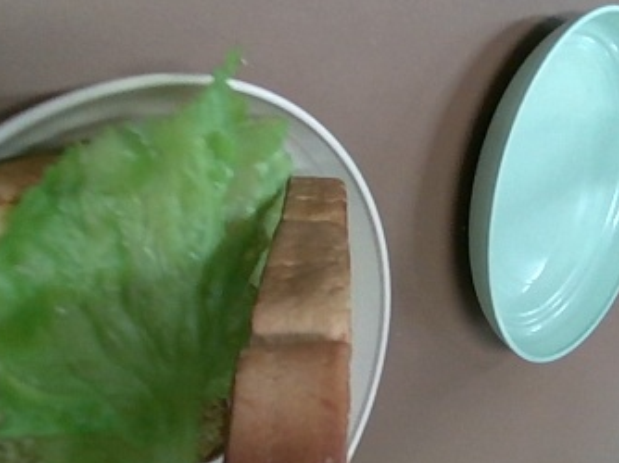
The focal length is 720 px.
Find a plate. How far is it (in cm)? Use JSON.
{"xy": [568, 171], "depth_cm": 41.9}
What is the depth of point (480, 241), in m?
0.35
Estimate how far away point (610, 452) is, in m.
0.63
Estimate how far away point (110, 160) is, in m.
0.17
